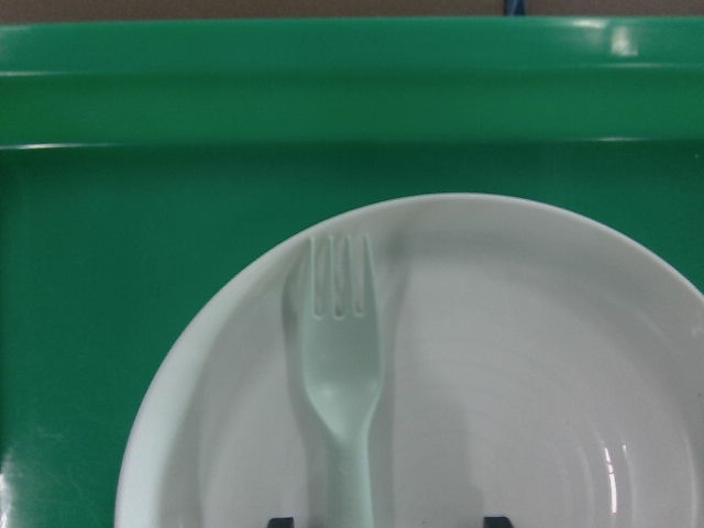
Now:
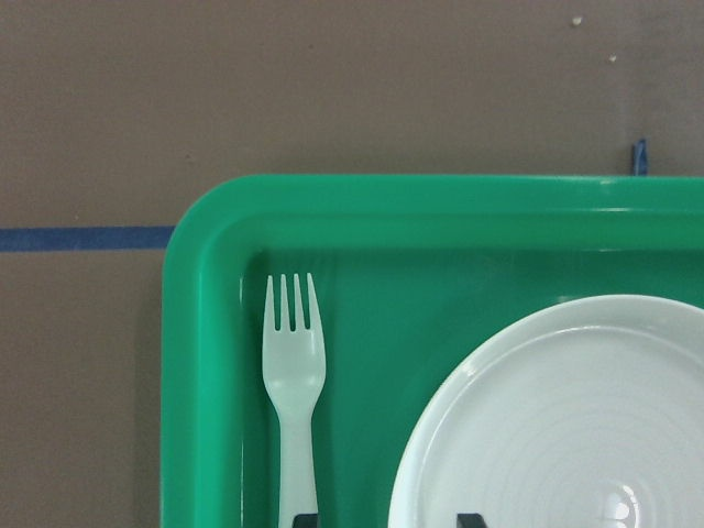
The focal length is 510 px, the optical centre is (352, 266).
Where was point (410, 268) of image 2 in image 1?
[189, 172]
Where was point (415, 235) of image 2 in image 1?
[179, 121]
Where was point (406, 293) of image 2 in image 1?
[183, 206]
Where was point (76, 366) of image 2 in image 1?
out of view
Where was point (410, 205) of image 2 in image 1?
[132, 63]
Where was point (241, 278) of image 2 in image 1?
out of view
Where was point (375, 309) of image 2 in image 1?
[141, 228]
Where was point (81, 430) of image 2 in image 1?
out of view
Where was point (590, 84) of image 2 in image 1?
out of view
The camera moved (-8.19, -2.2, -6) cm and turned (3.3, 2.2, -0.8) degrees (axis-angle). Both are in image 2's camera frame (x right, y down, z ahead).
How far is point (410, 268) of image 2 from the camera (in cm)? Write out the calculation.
Same point in image 1: (189, 172)
Lens distortion: small
Without the rotation = (189, 172) rotated by (-3.3, -2.2, 0.8) degrees = (170, 199)
Parallax in x = 170 - 410 = -240 px
Pixels from centre = 170 - 352 = -182 px
Depth = (focal length · move right - pixels from centre · move ahead) / parallax = (510 · (-8.19) - (-182) · (-6)) / (-240) = (-4176.9 - 1092) / (-240) = -5268.9 / (-240) = 22.0 cm
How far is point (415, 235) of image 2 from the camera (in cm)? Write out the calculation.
Same point in image 1: (179, 121)
Lens distortion: small
Without the rotation = (179, 121) rotated by (-3.3, -2.2, 0.8) degrees = (161, 148)
Parallax in x = 161 - 415 = -254 px
Pixels from centre = 161 - 352 = -191 px
Depth = (focal length · move right - pixels from centre · move ahead) / parallax = (510 · (-8.19) - (-191) · (-6)) / (-254) = (-4176.9 - 1146) / (-254) = -5322.9 / (-254) = 21.0 cm
